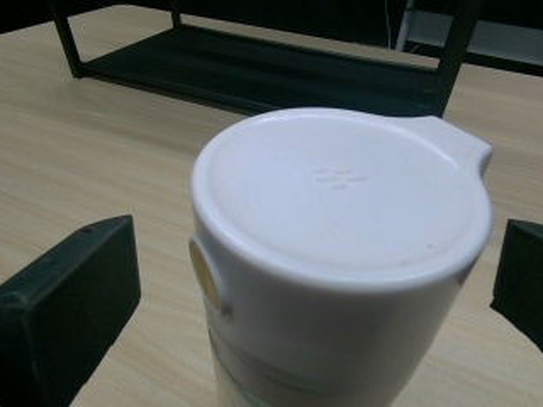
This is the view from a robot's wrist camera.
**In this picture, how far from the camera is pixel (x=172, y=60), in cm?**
48.4 cm

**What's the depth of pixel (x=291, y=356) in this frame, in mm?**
70 mm

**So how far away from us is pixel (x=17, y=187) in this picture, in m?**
0.286 m

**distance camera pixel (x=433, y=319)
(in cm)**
6.9 cm

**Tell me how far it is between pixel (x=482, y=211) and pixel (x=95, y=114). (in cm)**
39.4 cm

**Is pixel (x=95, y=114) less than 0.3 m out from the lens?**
no

